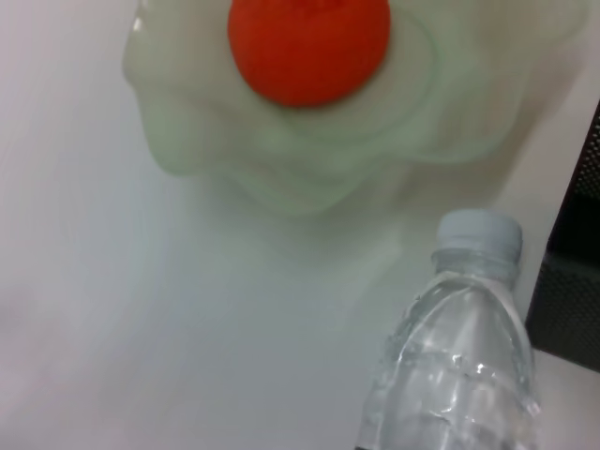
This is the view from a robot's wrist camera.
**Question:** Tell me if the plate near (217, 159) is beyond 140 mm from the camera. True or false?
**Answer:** True

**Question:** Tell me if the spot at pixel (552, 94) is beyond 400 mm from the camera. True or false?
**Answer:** False

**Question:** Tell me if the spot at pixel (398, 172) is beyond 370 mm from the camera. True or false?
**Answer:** False

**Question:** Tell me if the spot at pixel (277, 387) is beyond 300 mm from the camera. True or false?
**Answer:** False

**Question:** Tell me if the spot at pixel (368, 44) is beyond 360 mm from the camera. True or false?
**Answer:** False

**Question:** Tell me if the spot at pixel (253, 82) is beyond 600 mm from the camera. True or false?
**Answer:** False

